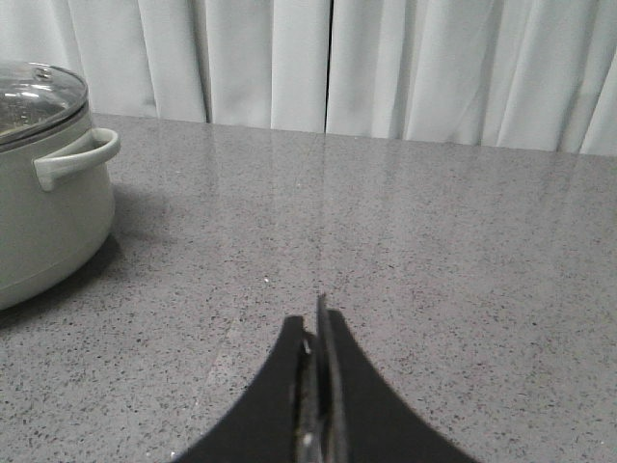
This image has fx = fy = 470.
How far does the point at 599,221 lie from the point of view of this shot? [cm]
53.7 cm
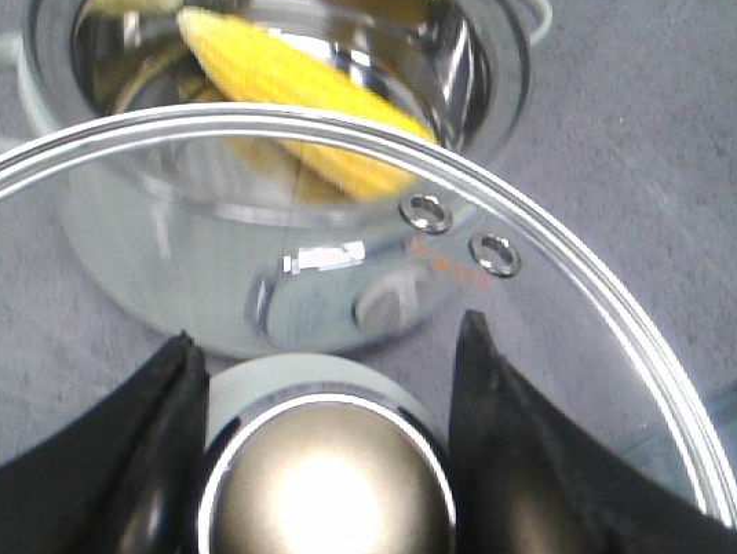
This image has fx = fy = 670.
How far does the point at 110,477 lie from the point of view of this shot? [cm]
7.5 cm
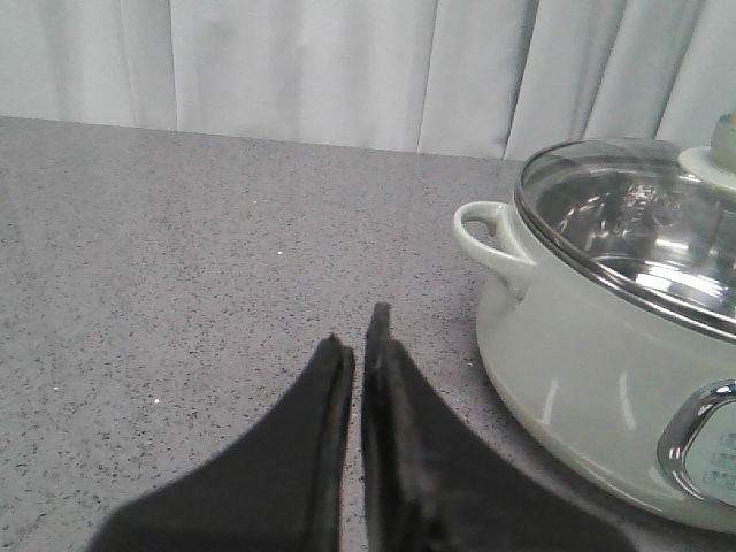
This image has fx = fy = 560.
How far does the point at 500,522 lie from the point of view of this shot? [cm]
5.9 cm
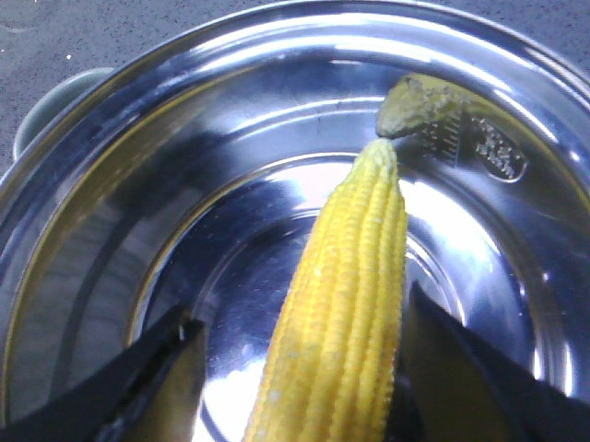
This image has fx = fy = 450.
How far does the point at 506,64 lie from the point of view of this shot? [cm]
15.8 cm
